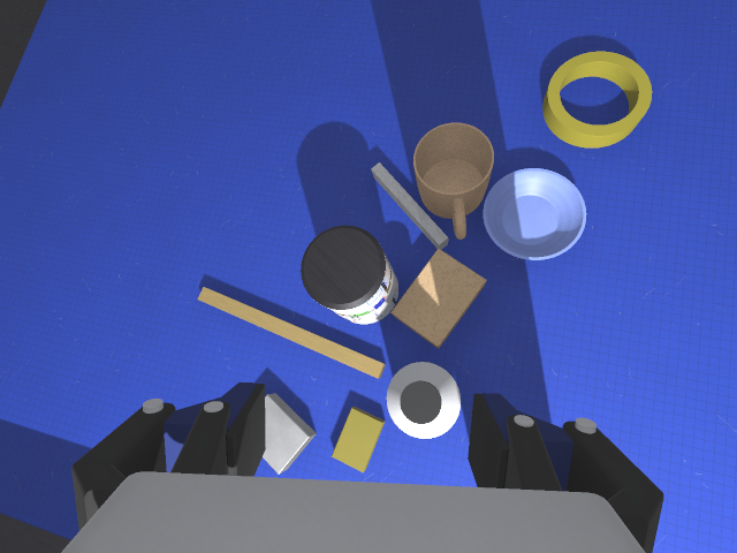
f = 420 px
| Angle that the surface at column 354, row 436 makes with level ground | 0 degrees |
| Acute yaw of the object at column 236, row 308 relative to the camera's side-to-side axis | 23 degrees |
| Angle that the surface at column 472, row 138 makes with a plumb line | 1 degree |
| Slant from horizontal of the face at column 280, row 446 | 0 degrees |
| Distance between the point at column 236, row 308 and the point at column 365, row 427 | 0.190 m |
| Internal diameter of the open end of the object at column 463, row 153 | 0.072 m |
